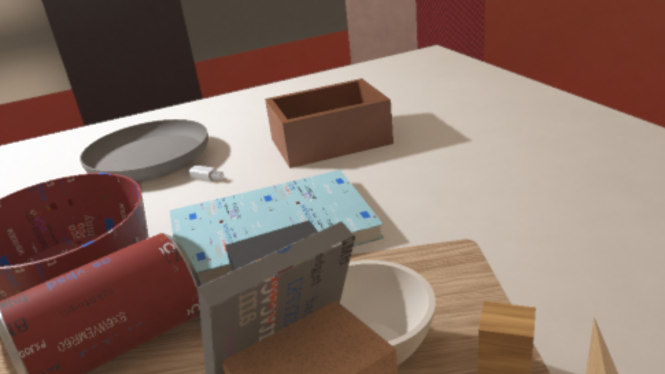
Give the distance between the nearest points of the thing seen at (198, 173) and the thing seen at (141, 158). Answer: about 1.3 centimetres
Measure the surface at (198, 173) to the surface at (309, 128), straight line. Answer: about 13.0 centimetres
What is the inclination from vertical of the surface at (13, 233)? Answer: about 8°
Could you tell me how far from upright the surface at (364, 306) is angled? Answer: about 34°
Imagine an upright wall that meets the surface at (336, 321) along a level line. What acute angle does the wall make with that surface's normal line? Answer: about 0°
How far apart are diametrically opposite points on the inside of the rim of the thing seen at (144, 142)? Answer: about 14.6 centimetres
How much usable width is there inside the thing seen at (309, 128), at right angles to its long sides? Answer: about 7.6 centimetres
